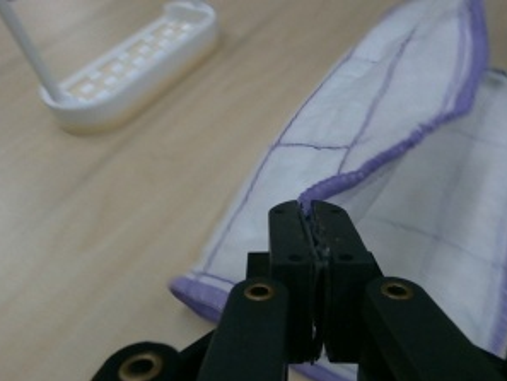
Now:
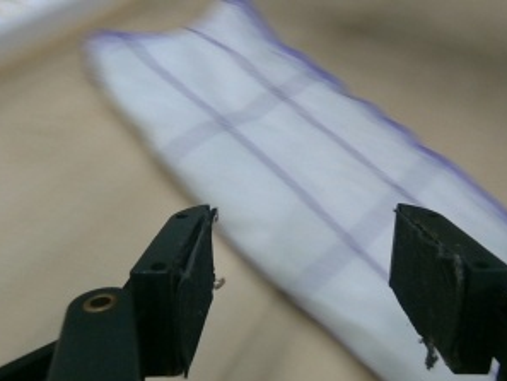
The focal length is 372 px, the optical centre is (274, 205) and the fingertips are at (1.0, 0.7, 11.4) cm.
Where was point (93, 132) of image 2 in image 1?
[207, 146]
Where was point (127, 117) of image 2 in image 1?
[231, 130]
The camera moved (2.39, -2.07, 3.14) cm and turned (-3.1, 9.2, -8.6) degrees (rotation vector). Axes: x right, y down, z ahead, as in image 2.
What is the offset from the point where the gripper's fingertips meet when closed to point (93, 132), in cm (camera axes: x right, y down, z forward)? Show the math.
Match in image 1: (207, 146)
Lens distortion: small
Corrected for the turn = (207, 146) rotated by (3.1, -9.2, 8.6) degrees = (154, 108)
Parallax in x = 154 - 93 = 61 px
Pixels from centre = 154 - 274 = -120 px
Depth = (focal length · move right - pixels from centre · move ahead) / parallax = (372 · 2.39 - (-120) · 3.14) / 61 = (889.08 - (-376.8)) / 61 = 1265.88 / 61 = 20.8 cm
Right of the camera ≈ -10.3 cm
Down from the camera ≈ -4.1 cm
Offset = (right, down, depth) - fingertips = (-10.3, -4.1, 20.8) - (1.0, 0.7, 11.4) = (-11.3, -4.8, 9.4) cm
Is that point where the fingertips would close? no
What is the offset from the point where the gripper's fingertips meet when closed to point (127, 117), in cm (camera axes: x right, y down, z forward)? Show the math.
Match in image 1: (231, 130)
Lens distortion: small
Corrected for the turn = (231, 130) rotated by (3.1, -9.2, 8.6) degrees = (182, 96)
Parallax in x = 182 - 127 = 55 px
Pixels from centre = 182 - 274 = -92 px
Depth = (focal length · move right - pixels from centre · move ahead) / parallax = (372 · 2.39 - (-92) · 3.14) / 55 = (889.08 - (-288.88)) / 55 = 1177.96 / 55 = 21.4 cm
Right of the camera = (x - centre x) · depth / focal length = (127 - 274) · 21.4 / 372 = -8.5 cm
Down from the camera = (y - centre y) · depth / focal length = (117 - 205) · 21.4 / 372 = -5.1 cm
Offset = (right, down, depth) - fingertips = (-8.5, -5.1, 21.4) - (1.0, 0.7, 11.4) = (-9.5, -5.8, 10.0) cm
Is that point where the fingertips would close? no
